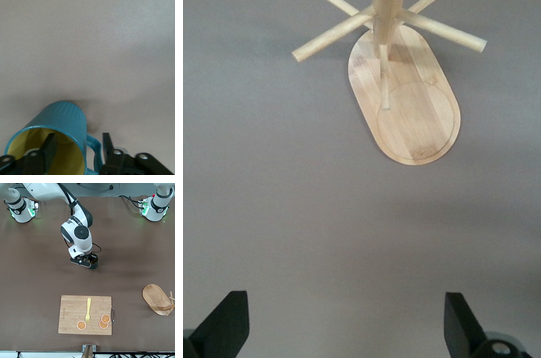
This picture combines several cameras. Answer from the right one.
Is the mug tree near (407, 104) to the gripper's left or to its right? right
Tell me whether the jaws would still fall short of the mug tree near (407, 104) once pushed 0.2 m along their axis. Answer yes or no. yes
